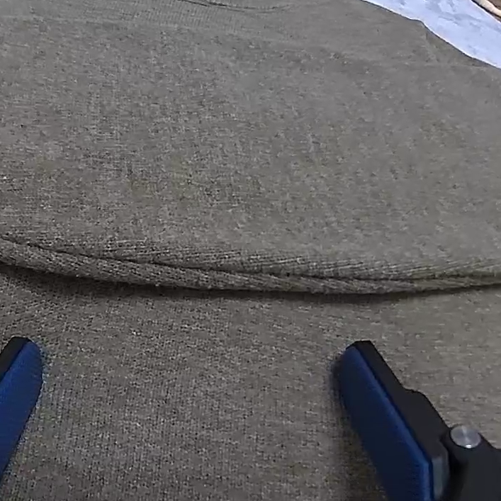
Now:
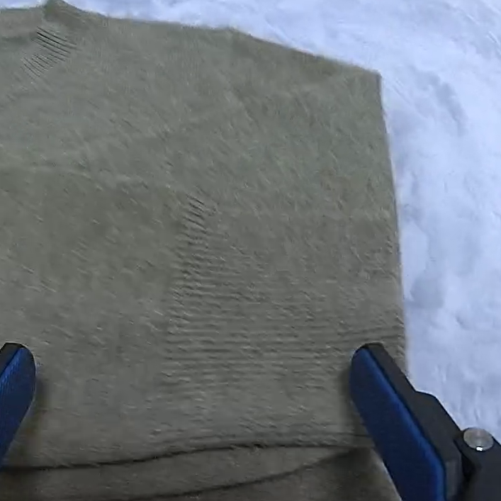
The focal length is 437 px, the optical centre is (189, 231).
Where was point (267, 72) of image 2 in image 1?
[448, 57]
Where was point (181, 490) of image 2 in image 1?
[498, 279]
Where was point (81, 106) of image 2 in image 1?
[336, 31]
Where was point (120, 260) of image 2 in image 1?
[413, 125]
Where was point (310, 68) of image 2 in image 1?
[472, 63]
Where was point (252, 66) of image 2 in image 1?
[439, 50]
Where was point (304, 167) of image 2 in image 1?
[494, 112]
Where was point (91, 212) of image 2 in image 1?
[381, 92]
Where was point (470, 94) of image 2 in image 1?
out of view
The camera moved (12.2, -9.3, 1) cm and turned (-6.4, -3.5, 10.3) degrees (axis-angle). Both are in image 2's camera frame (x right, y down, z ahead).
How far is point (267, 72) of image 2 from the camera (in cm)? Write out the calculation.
In image 1: (448, 57)
Lens distortion: too large to triangulate
Depth ≈ 19.9 cm
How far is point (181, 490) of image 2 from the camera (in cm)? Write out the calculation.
In image 1: (498, 279)
Lens distortion: too large to triangulate
Depth ≈ 11.1 cm
